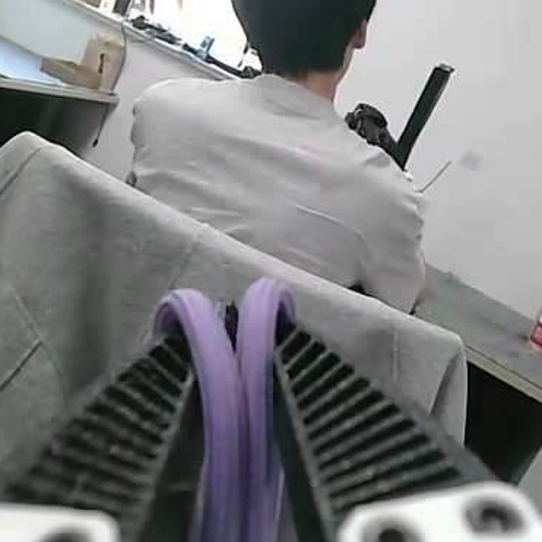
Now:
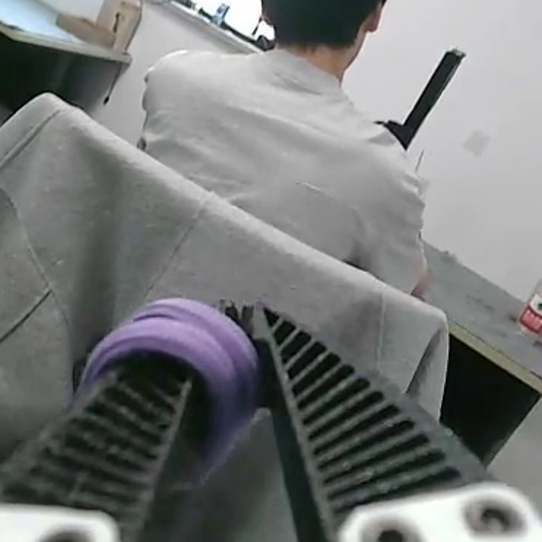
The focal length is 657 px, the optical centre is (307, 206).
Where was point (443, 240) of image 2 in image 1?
[445, 262]
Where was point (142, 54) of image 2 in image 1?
[129, 93]
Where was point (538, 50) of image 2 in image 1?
[526, 63]
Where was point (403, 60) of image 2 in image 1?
[392, 82]
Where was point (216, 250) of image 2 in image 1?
[215, 286]
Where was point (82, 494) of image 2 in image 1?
on the gripper
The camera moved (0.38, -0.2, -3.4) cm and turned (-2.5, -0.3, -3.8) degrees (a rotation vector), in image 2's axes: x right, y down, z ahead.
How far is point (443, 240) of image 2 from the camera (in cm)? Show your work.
Same point in image 1: (445, 262)
Lens distortion: small
Without the rotation = (445, 262) rotated by (2.5, 0.3, 3.8) degrees = (445, 242)
Disparity in x = 445 − 443 = 2 px, too small to triangulate
Depth by eye ≈ 212.9 cm
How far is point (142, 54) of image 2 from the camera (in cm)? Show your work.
Same point in image 1: (129, 93)
Lens distortion: small
Without the rotation = (129, 93) rotated by (2.5, 0.3, 3.8) degrees = (140, 52)
Disparity in x = 140 − 142 = -2 px, too small to triangulate
Depth by eye ≈ 257.0 cm
